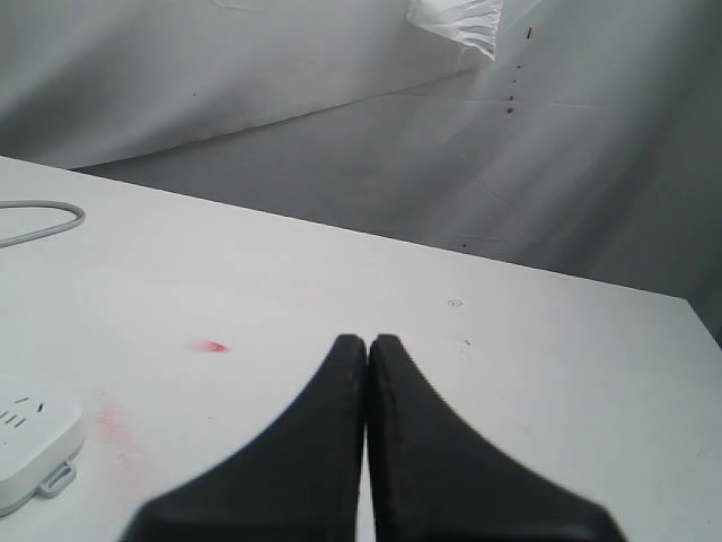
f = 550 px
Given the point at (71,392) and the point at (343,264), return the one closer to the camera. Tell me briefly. The nearer one is the point at (71,392).
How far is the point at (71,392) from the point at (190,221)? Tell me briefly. Roughly 30.8 centimetres.
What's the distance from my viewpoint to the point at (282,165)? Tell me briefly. 100.5 centimetres.
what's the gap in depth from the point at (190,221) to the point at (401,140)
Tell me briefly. Estimated 29.9 centimetres.
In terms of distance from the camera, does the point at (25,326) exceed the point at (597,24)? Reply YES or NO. NO
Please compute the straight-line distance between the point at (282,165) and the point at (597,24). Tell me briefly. Just about 55.7 centimetres.
